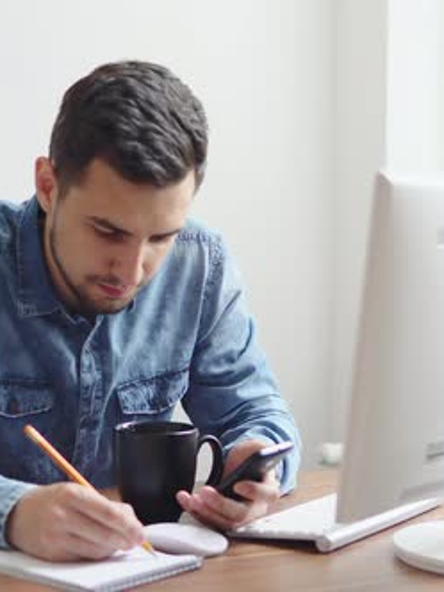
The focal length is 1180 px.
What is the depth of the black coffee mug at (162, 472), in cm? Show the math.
Edge pixels: (115, 472), (222, 472)
True size ≈ 12.4 cm
Apparent size = 222 - 115 = 107 px
Distance from the camera = focal length × true size / apparent size = 1180 × 12.4 / 107 = 136.7 cm
